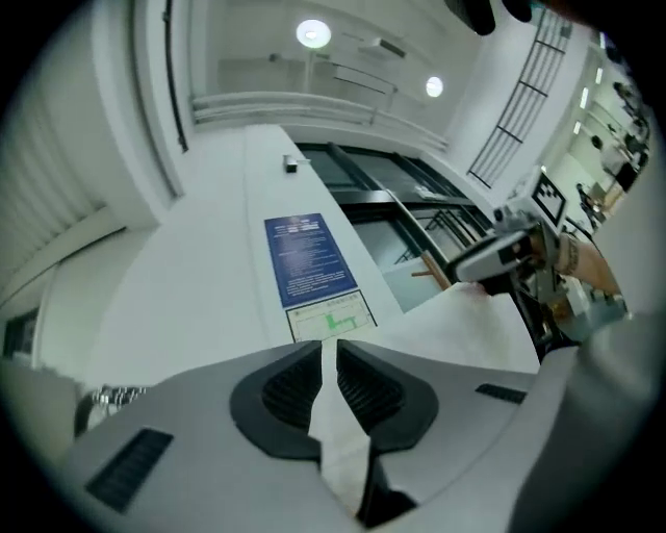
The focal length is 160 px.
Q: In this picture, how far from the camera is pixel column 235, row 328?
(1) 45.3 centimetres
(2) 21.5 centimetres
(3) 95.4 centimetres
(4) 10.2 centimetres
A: 1
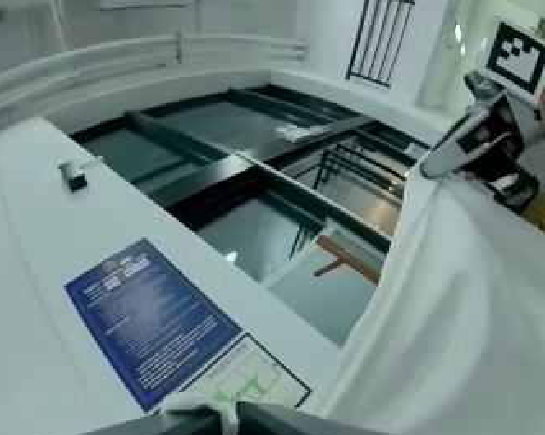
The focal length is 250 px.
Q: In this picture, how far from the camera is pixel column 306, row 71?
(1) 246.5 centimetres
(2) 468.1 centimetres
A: 2
